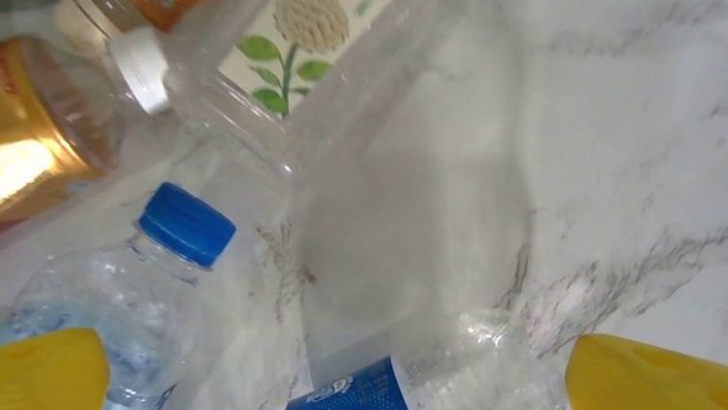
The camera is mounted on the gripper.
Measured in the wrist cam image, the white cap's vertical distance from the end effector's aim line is 29 millimeters up.
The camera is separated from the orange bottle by 155 millimeters.
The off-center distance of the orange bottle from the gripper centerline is 106 millimeters to the left.
